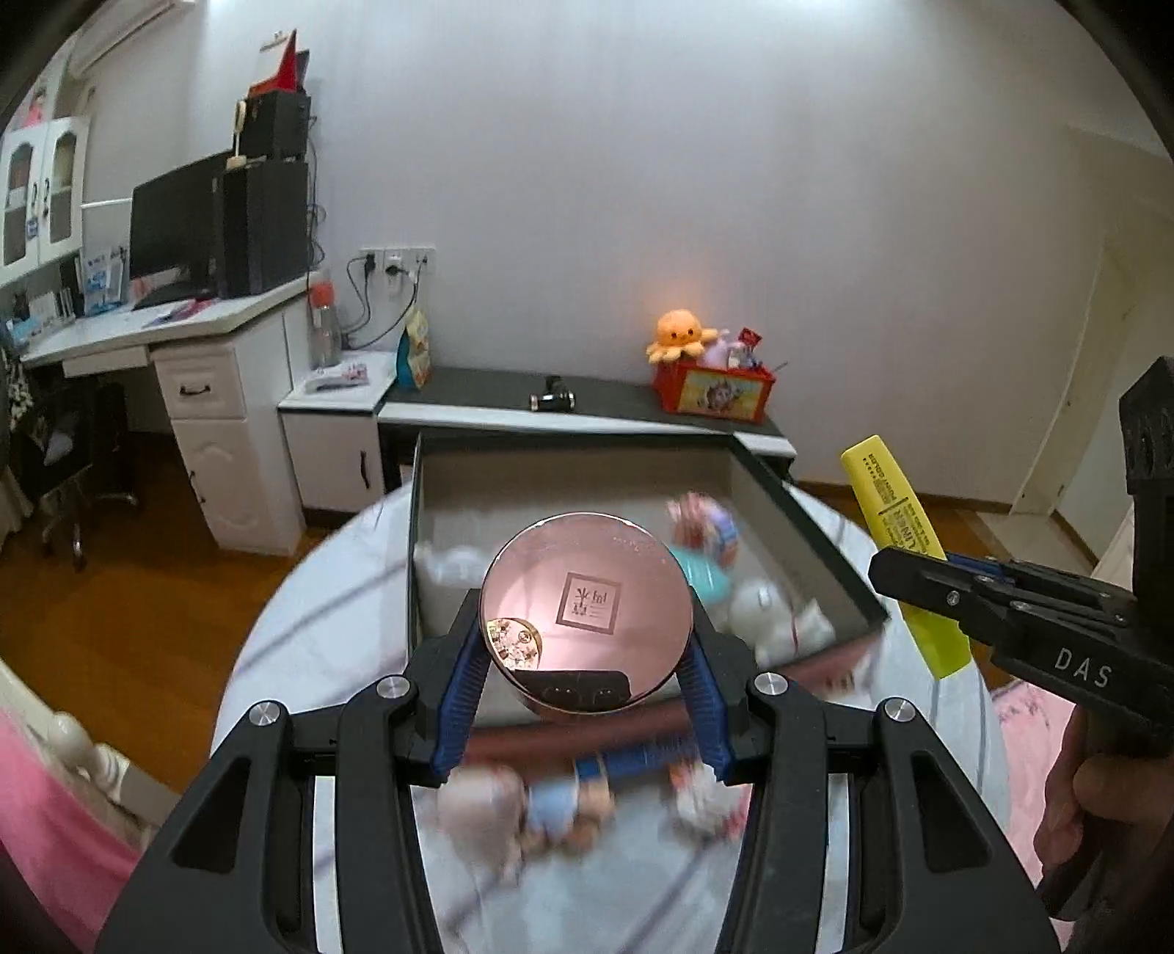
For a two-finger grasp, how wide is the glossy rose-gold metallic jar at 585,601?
Approximately 4.4cm
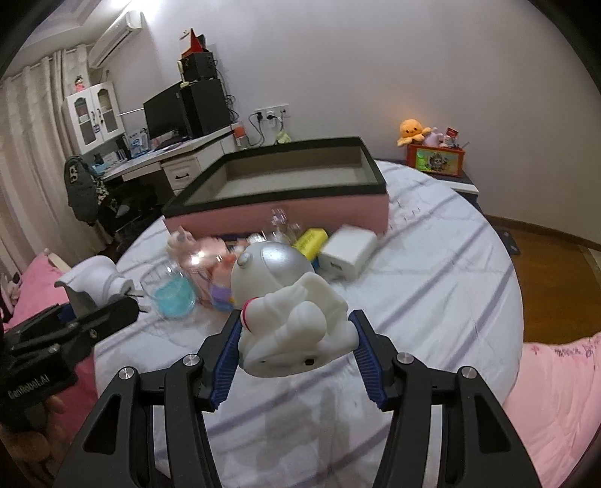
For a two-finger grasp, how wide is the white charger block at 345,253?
Approximately 4.2cm
